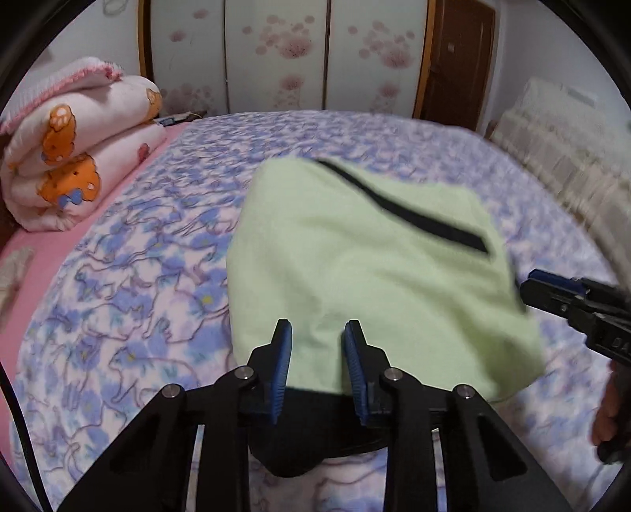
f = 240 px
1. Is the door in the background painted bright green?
No, it's brown.
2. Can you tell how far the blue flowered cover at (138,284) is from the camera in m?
Approximately 0.281 metres
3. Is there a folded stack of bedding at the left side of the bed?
Yes, a folded stack of bedding sits on the left.
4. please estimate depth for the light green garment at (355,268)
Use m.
Approximately 0.169 metres
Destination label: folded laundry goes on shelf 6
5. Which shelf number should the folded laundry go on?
The folded laundry should go on shelf 6.
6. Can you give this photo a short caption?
A gripper reaches toward a folded pale green cloth with a dark stripe on a bed with a floral cover.
